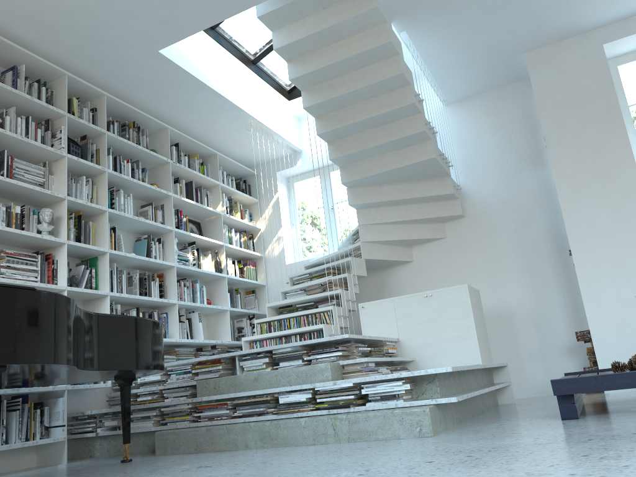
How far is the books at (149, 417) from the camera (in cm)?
398.9
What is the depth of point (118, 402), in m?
4.712
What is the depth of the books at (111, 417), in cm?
412.9
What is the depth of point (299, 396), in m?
3.482
